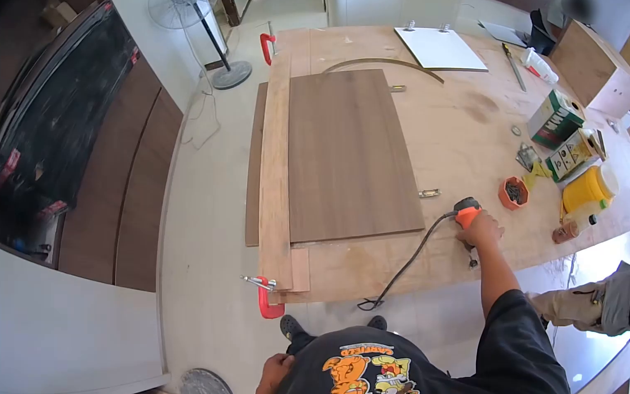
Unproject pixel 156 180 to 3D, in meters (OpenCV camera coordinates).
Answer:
(-1.070, -0.128, 1.475)

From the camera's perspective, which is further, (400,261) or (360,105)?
(360,105)

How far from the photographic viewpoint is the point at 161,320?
137.7 centimetres

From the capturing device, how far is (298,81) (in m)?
0.871

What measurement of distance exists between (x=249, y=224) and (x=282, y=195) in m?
0.118

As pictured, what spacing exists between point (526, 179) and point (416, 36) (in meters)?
0.843

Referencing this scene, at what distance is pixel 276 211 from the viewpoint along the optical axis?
66.9 centimetres

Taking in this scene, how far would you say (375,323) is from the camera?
1.196 meters

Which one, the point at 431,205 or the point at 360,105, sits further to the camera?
the point at 360,105

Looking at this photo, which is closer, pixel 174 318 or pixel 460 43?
pixel 460 43

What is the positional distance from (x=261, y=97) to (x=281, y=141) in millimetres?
238

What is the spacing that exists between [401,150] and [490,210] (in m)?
0.334

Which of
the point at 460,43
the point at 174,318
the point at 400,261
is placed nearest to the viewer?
the point at 400,261

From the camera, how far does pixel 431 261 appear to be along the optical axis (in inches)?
23.88

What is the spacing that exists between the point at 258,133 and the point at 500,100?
3.206ft

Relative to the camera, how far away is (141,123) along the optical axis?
132.9 cm

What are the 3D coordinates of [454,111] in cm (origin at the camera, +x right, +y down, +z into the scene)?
(50.4, -32.5, 80.1)

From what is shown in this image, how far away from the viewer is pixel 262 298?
49.9 cm

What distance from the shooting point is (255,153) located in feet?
2.470

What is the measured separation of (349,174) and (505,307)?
508mm

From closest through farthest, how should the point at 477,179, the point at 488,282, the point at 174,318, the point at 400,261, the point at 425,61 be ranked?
1. the point at 488,282
2. the point at 400,261
3. the point at 477,179
4. the point at 425,61
5. the point at 174,318

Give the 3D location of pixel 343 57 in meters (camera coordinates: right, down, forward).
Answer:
(0.106, -0.582, 0.943)

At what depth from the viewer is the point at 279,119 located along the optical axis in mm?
792
